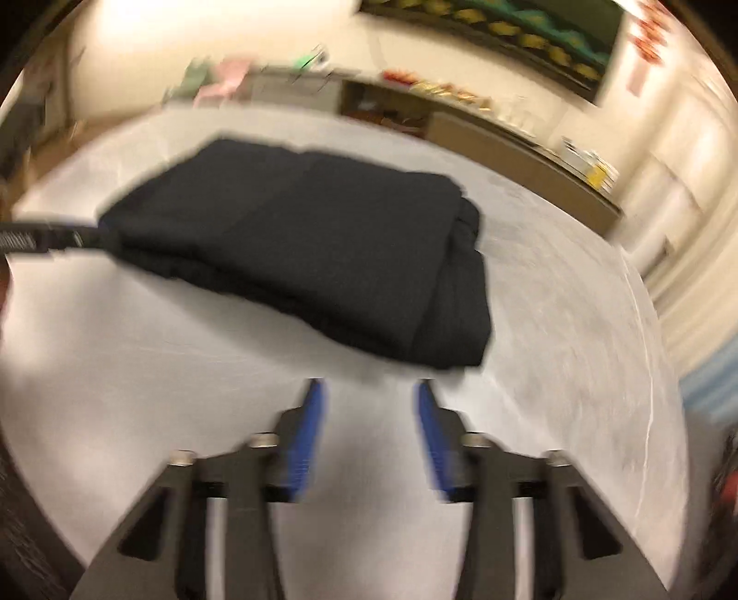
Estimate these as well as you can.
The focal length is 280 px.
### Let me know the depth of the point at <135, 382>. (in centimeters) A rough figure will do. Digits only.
11

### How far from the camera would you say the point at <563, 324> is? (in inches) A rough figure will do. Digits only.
9

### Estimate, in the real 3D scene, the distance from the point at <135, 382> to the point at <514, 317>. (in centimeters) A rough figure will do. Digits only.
26

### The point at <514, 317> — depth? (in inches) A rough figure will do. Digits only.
8

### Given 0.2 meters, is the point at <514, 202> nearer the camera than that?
No

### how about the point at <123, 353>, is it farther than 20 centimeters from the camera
No

